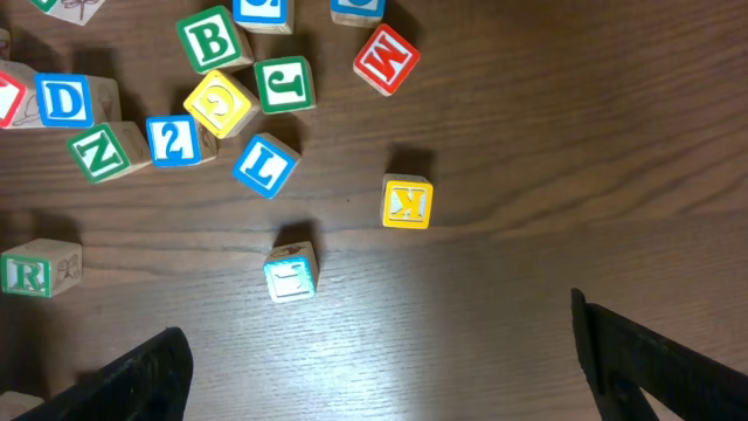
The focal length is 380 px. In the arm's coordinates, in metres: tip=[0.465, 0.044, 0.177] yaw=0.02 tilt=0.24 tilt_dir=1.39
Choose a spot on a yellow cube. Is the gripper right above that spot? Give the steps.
Yellow cube: at (222, 103)
Spot straight below the gripper: (358, 208)
Offset right in the image: about -0.083 m
Offset up in the image: about 0.070 m
Image right, in the arm's axes = (cos(yaw), sin(yaw)) = (cos(0.02), sin(0.02)) = (1.000, 0.020)
Image up, in the arm's axes = (-sin(yaw), cos(yaw)) = (-0.020, 1.000)
Move = offset right * image right + offset up * image up = -0.083 * (1.000, 0.020) + 0.070 * (-0.020, 1.000) = (-0.084, 0.068) m
New position = tip + move = (0.465, 0.044) + (-0.084, 0.068) = (0.381, 0.112) m
Length of the move = sqrt((-0.084)^2 + 0.068^2) = 0.108 m
Lined up (within 0.02 m)? 0.108 >= 0.02, so no
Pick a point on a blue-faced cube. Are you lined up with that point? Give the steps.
Blue-faced cube: at (292, 270)
Spot straight below the gripper: (358, 208)
Offset right in the image: about -0.045 m
Offset up in the image: about -0.037 m
Image right, in the arm's axes = (cos(yaw), sin(yaw)) = (cos(0.02), sin(0.02)) = (1.000, 0.020)
Image up, in the arm's axes = (-sin(yaw), cos(yaw)) = (-0.020, 1.000)
Move = offset right * image right + offset up * image up = -0.045 * (1.000, 0.020) + (-0.037) * (-0.020, 1.000) = (-0.044, -0.038) m
New position = tip + move = (0.465, 0.044) + (-0.044, -0.038) = (0.421, 0.006) m
Length of the move = sqrt((-0.044)^2 + (-0.038)^2) = 0.058 m
Lined up (within 0.02 m)? 0.058 >= 0.02, so no
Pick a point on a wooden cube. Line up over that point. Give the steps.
Wooden cube: at (42, 264)
Spot straight below the gripper: (358, 208)
Offset right in the image: about -0.207 m
Offset up in the image: about -0.033 m
Image right, in the arm's axes = (cos(yaw), sin(yaw)) = (cos(0.02), sin(0.02)) = (1.000, 0.020)
Image up, in the arm's axes = (-sin(yaw), cos(yaw)) = (-0.020, 1.000)
Move = offset right * image right + offset up * image up = -0.207 * (1.000, 0.020) + (-0.033) * (-0.020, 1.000) = (-0.206, -0.037) m
New position = tip + move = (0.465, 0.044) + (-0.206, -0.037) = (0.259, 0.007) m
Length of the move = sqrt((-0.206)^2 + (-0.037)^2) = 0.209 m
Lined up already (within 0.02 m)? 0.209 >= 0.02, so no
